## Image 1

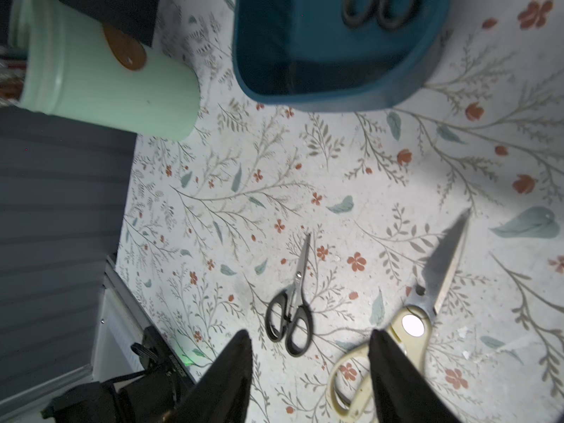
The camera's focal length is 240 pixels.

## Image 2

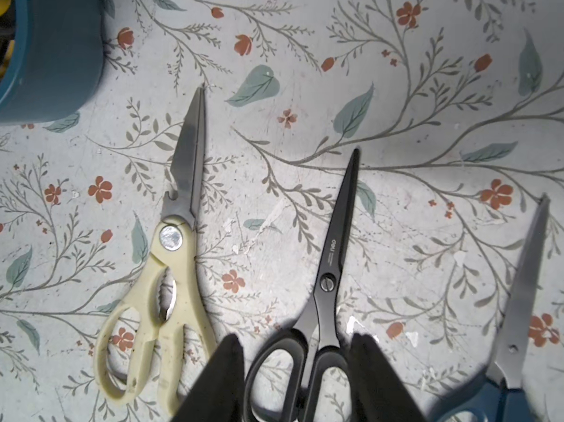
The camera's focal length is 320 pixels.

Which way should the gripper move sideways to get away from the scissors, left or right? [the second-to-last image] left
